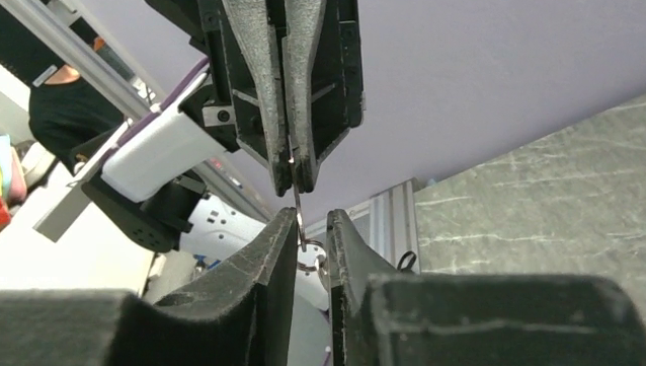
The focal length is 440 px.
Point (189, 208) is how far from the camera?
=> 51.9 centimeters
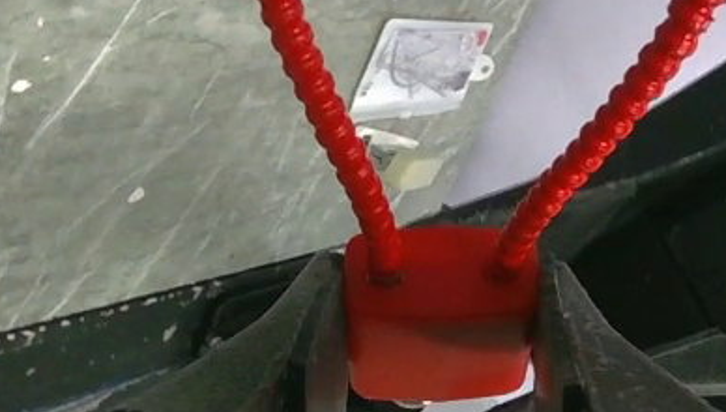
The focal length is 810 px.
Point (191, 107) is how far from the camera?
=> 45.0 centimeters
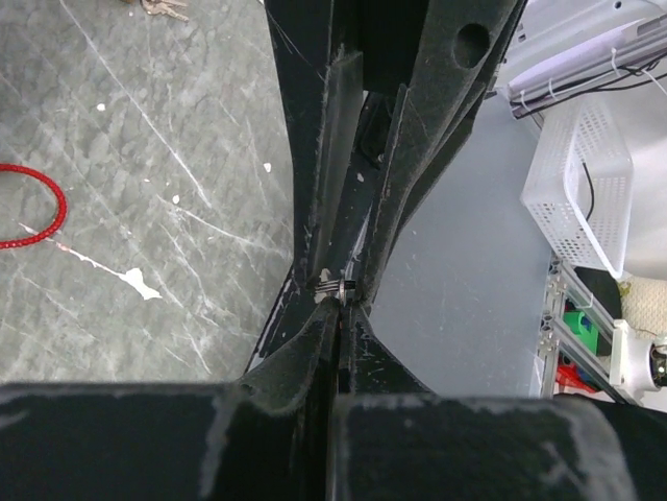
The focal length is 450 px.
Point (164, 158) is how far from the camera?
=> 41.9 centimeters
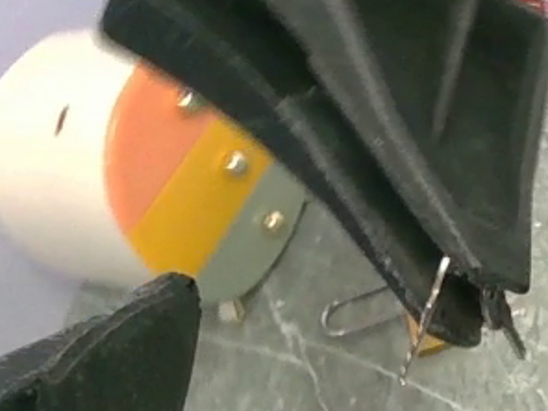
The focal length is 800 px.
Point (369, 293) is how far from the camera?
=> 72.7 centimeters
